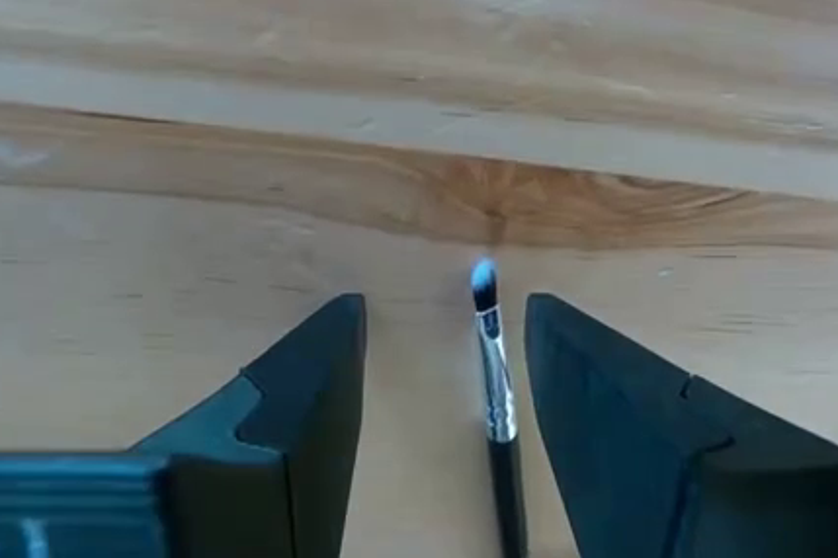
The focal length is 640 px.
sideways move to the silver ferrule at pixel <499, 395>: 0.4 inches to the right
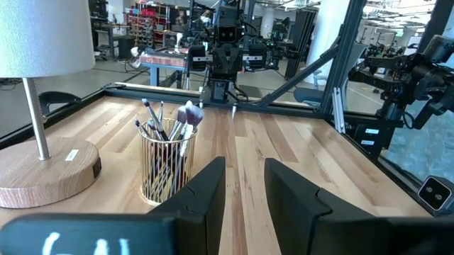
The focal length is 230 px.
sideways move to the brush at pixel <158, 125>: 4.1 inches to the left
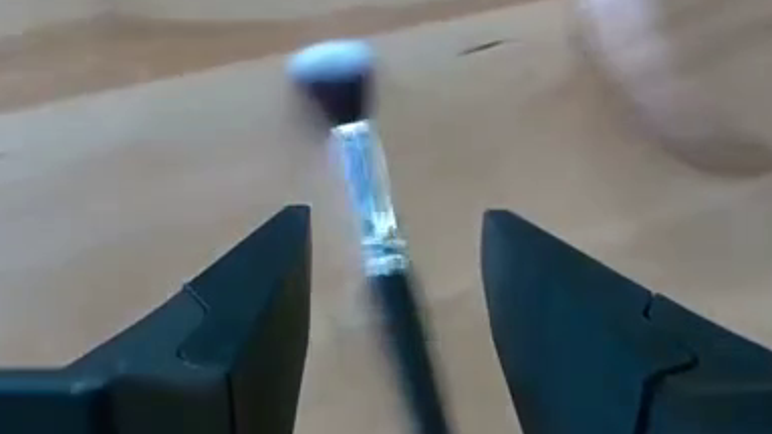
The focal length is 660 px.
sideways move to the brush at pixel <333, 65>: 0.6 inches to the left
